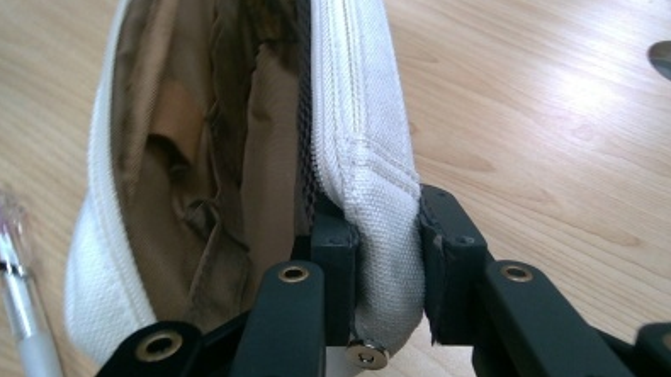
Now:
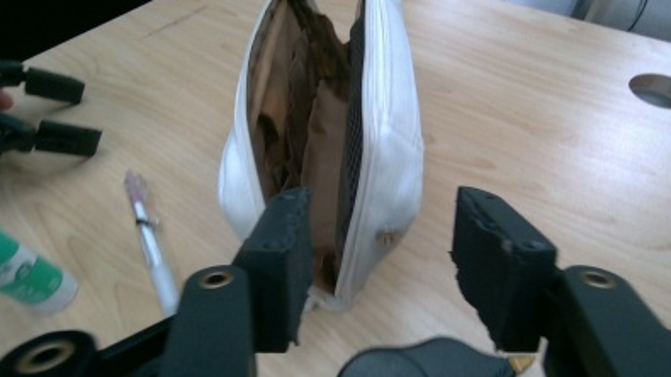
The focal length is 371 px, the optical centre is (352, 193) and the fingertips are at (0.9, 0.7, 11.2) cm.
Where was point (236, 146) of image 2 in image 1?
[94, 223]
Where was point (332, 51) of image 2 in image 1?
[273, 5]
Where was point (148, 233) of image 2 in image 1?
[16, 284]
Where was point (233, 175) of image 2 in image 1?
[90, 282]
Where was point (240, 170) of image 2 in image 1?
[103, 269]
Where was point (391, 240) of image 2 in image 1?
[372, 357]
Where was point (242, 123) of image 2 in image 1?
[103, 178]
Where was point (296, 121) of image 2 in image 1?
[227, 114]
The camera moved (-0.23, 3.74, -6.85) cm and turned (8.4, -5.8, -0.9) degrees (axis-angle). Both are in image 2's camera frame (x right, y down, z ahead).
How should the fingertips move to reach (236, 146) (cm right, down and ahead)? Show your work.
Match in image 1: (94, 223)
Lens distortion: small
Corrected for the turn = (94, 223) rotated by (-8.4, 5.8, 0.9) degrees = (141, 272)
Shift in y = 272 − 146 = 126 px
Pixels from centre = 272 − 193 = 79 px
Depth = (focal length × move down − pixels from centre × move ahead) / shift = (371 × 3.74 − 79 × (-6.85)) / 126 = (1387.54 − (-541.15)) / 126 = 1928.69 / 126 = 15.3 cm
Right of the camera = (x − centre x) × depth / focal length = (236 − 352) × 15.3 / 371 = -4.8 cm
Down from the camera = (y − centre y) × depth / focal length = (146 − 193) × 15.3 / 371 = -1.9 cm
From the fingertips = (right, down, depth) − fingertips = (-4.8, -1.9, 15.3) − (0.9, 0.7, 11.2) = (-5.7, -2.6, 4.1) cm
Between the fingers? no
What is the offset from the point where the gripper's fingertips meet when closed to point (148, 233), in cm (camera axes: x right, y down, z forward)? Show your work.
Match in image 1: (16, 284)
Lens distortion: small
Corrected for the turn = (16, 284) rotated by (-8.4, 5.8, 0.9) degrees = (64, 329)
Shift in y = 329 − 233 = 96 px
Pixels from centre = 329 − 193 = 136 px
Depth = (focal length × move down − pixels from centre × move ahead) / shift = (371 × 3.74 − 136 × (-6.85)) / 96 = (1387.54 − (-931.6)) / 96 = 2319.14 / 96 = 24.2 cm
Right of the camera = (x − centre x) × depth / focal length = (148 − 352) × 24.2 / 371 = -13.3 cm
Down from the camera = (y − centre y) × depth / focal length = (233 − 193) × 24.2 / 371 = 2.6 cm
From the fingertips = (right, down, depth) − fingertips = (-13.3, 2.6, 24.2) − (0.9, 0.7, 11.2) = (-14.2, 1.9, 13.0) cm
Between the fingers? no
